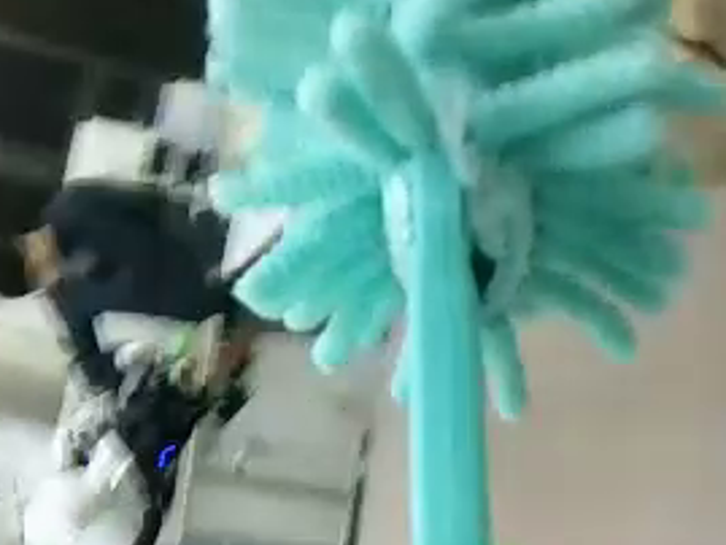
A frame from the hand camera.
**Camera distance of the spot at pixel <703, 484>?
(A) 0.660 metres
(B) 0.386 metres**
(A)

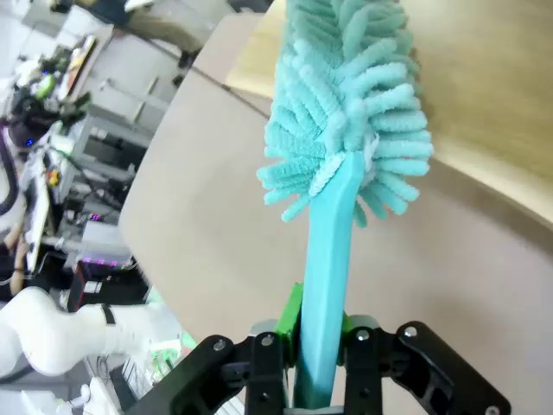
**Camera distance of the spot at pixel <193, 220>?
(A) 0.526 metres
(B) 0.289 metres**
(A)

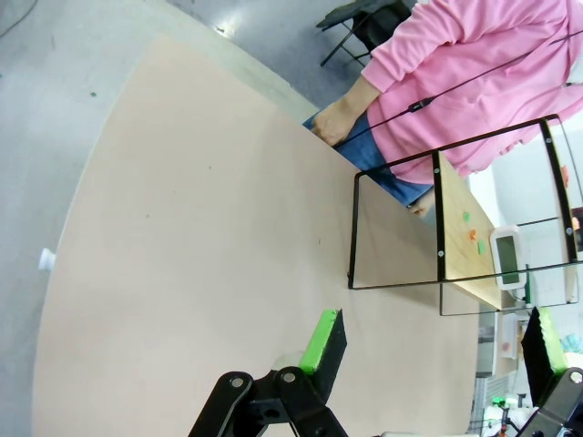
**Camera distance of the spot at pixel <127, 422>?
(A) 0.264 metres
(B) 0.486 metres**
(A)

